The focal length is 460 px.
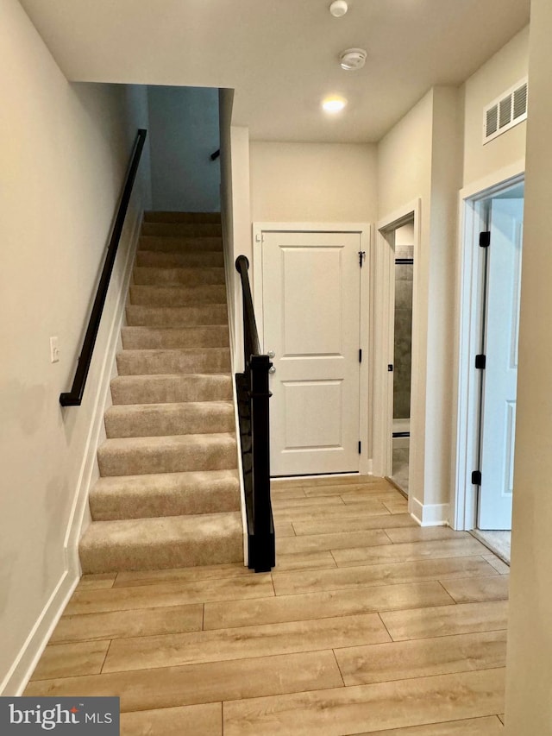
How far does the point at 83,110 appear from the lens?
8.90 ft

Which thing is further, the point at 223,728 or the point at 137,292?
the point at 137,292

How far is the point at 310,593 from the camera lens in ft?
7.19

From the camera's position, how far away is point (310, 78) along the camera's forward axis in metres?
2.45

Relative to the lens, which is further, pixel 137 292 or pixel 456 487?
pixel 137 292

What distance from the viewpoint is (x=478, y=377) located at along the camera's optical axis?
2.71 meters

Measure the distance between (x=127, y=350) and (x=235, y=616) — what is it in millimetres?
2104

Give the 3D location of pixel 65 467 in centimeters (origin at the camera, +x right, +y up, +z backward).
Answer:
(-104, -49, -225)

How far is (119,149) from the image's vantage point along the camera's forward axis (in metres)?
3.74

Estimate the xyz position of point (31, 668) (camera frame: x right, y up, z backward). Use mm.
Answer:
(-930, -1141, -1737)

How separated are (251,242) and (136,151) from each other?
5.64 ft

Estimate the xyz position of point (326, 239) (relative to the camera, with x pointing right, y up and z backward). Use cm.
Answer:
(39, 99, -352)

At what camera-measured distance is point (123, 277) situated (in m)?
3.73

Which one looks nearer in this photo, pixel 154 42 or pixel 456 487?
pixel 154 42

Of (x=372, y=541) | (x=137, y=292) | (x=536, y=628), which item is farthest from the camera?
(x=137, y=292)

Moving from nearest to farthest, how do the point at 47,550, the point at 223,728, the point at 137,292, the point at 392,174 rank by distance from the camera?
the point at 223,728, the point at 47,550, the point at 392,174, the point at 137,292

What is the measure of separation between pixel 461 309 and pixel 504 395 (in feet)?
1.88

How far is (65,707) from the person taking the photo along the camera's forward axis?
5.13 feet

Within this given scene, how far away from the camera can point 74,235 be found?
8.15 feet

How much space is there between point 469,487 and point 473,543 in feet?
1.04

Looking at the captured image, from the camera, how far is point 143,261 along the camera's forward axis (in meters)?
4.28

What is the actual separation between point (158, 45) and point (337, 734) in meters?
2.87

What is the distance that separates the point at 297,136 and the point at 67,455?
2631 millimetres
